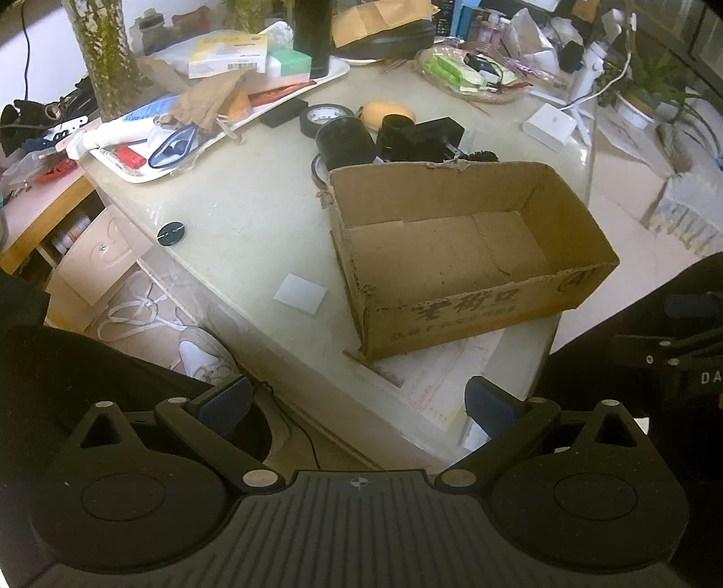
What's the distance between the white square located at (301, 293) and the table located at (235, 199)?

144 mm

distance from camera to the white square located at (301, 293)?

284 mm

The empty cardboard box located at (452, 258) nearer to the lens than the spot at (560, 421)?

No

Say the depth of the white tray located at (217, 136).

359 mm

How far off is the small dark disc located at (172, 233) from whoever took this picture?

301 mm

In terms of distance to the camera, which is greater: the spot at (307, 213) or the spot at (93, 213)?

The spot at (93, 213)

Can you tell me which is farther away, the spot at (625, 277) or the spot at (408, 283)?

The spot at (625, 277)

